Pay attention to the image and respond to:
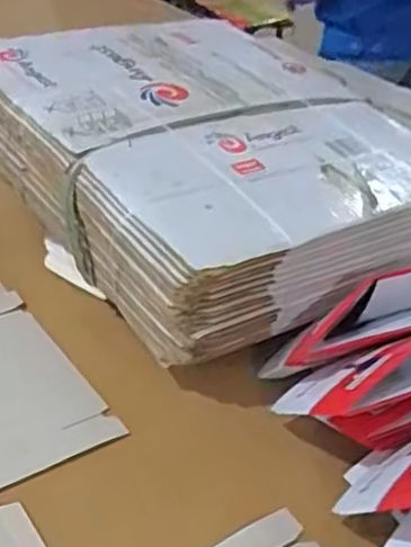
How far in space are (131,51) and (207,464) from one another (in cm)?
57.7

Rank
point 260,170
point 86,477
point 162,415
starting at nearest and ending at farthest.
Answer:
point 86,477, point 162,415, point 260,170

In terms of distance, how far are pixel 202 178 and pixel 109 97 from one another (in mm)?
184

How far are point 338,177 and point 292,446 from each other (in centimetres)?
29.6

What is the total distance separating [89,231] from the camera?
715mm

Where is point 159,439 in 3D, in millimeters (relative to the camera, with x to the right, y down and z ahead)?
(-41, 147, 640)

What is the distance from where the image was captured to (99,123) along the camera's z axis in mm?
773

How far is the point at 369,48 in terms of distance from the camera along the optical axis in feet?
5.213

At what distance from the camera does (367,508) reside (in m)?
0.547

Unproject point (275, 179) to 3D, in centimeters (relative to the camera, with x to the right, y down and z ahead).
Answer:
(7.0, -9.5, 75.1)

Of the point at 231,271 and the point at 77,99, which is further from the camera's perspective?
the point at 77,99

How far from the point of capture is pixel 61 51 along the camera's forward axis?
0.926 meters

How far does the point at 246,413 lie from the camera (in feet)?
2.248

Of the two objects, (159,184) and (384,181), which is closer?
(159,184)

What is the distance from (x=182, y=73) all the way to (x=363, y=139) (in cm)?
23.7

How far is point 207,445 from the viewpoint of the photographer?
64.7 cm

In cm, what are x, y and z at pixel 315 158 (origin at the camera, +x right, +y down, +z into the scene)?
(11.8, -12.4, 80.3)

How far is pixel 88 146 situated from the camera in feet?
2.427

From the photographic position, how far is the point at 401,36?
5.880 ft

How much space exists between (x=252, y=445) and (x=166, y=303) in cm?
15.1

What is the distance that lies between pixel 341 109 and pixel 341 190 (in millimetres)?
202

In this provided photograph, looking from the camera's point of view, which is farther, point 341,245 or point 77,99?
point 77,99

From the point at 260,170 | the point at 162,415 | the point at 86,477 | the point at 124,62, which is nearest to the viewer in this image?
the point at 86,477
